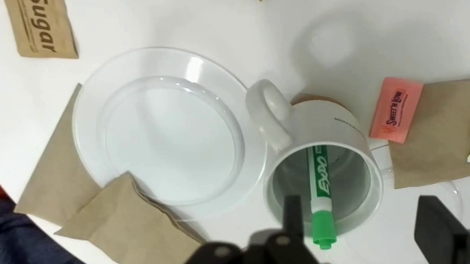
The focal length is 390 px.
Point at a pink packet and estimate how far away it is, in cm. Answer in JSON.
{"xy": [401, 91], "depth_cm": 36.4}
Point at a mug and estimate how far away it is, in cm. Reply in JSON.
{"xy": [306, 124], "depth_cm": 29.4}
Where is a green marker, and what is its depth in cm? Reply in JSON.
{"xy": [318, 160], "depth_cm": 32.8}
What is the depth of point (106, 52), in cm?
34.2
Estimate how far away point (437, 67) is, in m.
0.356
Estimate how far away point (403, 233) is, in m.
0.448
